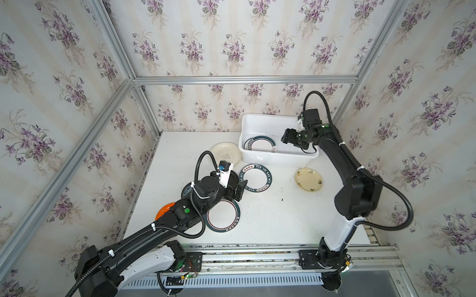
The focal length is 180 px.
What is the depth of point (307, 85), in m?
1.055
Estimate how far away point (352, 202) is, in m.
0.493
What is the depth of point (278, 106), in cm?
116.6
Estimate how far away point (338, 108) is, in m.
1.153
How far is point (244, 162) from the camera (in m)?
1.055
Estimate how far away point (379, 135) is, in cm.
87.9
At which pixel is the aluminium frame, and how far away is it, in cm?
(355, 79), 98.8 cm
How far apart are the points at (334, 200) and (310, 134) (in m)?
0.233
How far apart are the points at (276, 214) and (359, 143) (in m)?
0.623
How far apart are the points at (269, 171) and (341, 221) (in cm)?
49.7
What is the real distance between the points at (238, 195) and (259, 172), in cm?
40.0
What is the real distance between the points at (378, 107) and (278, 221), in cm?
74.3
